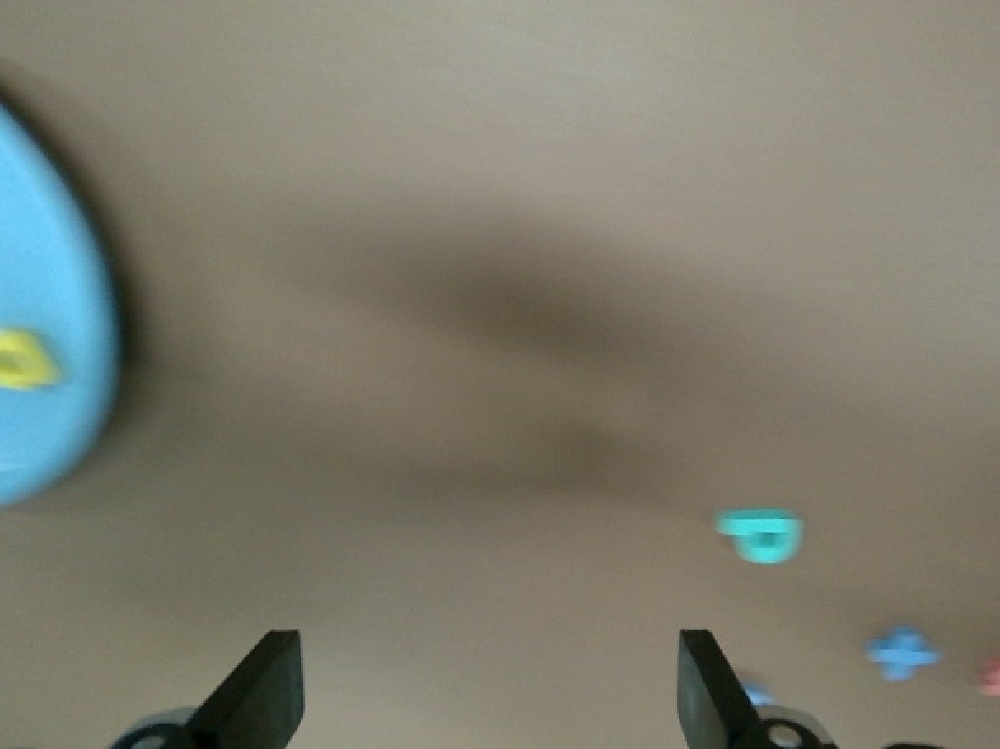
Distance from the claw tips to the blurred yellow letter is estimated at 23cm.
